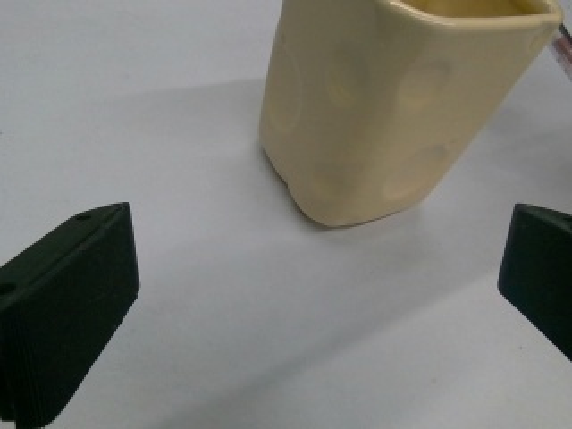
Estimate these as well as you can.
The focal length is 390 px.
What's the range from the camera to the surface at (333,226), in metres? Roughly 0.191 m
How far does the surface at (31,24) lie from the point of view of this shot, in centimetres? Roughly 24.6 cm
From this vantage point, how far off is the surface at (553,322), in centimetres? Roughly 8.0 cm
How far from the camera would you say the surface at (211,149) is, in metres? Roughly 0.214 m
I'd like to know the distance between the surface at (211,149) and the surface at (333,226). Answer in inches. Roughly 3.1 in
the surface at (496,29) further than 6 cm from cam Yes
